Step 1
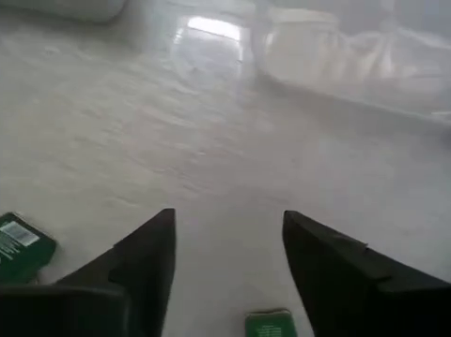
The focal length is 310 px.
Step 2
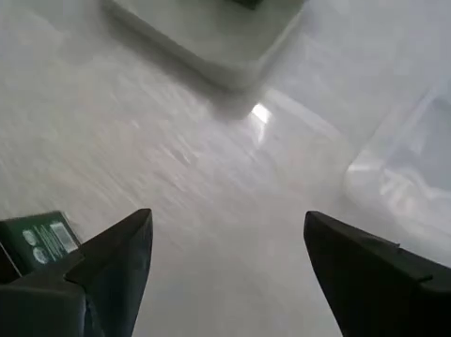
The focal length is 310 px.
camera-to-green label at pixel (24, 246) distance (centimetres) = 21
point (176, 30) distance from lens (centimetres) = 29
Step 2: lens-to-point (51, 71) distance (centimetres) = 29
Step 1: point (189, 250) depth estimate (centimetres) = 28
